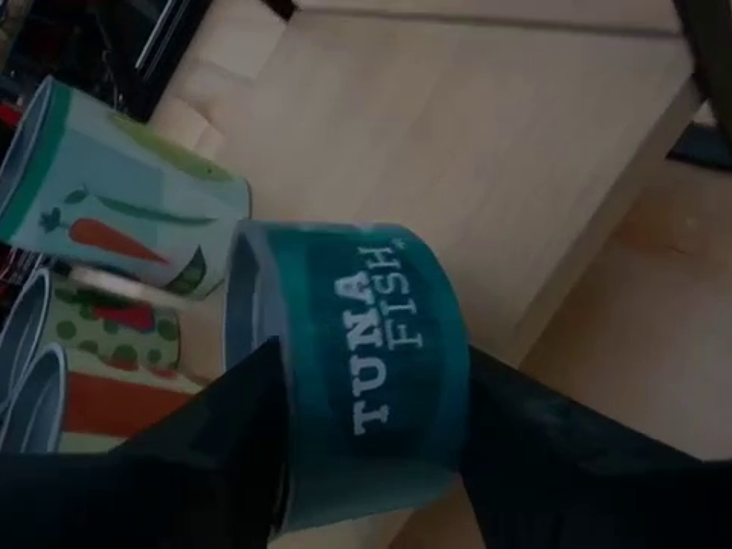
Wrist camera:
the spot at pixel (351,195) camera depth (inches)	6.8
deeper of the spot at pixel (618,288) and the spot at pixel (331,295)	spot at pixel (618,288)
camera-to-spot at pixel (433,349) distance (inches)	3.4
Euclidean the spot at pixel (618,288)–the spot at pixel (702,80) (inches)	2.4
